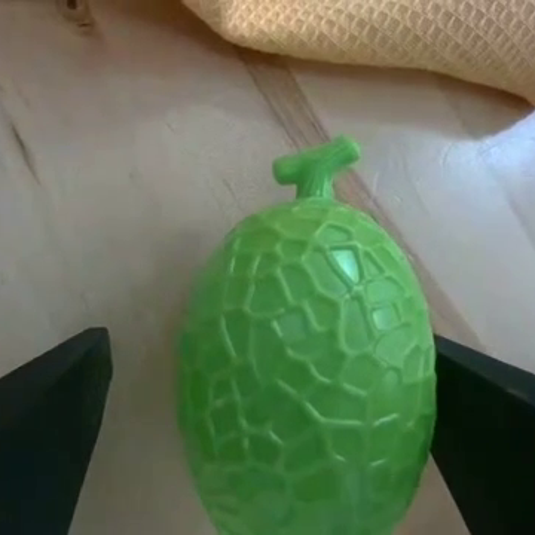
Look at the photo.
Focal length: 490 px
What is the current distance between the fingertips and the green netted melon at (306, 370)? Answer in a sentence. The green netted melon at (306, 370) lies roughly 3.6 cm from the fingertips.
